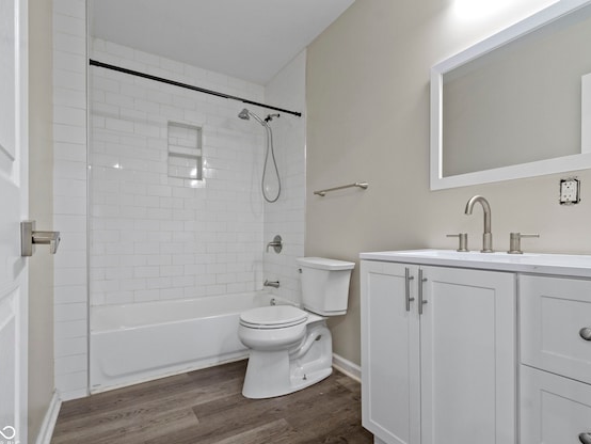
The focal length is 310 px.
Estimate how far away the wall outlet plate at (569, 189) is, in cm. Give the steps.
Edge pixels: (569, 177), (569, 204)
Physical size ≈ 10.2 cm
Size in the image = 204 − 177 = 27 px
Depth = focal length × physical size / size in the image = 310 × 10.2 / 27 = 117.1 cm
